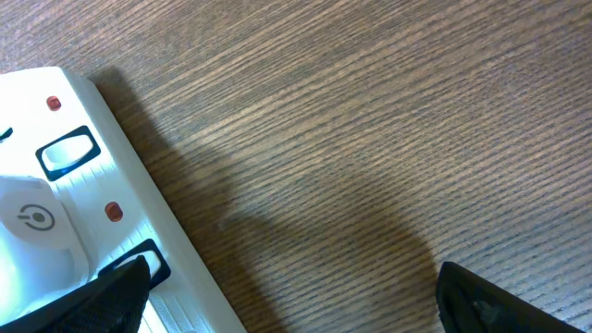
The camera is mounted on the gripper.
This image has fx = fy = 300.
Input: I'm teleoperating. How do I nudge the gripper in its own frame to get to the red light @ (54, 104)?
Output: left: 9.5 centimeters; up: 4.4 centimeters; forward: 4.5 centimeters
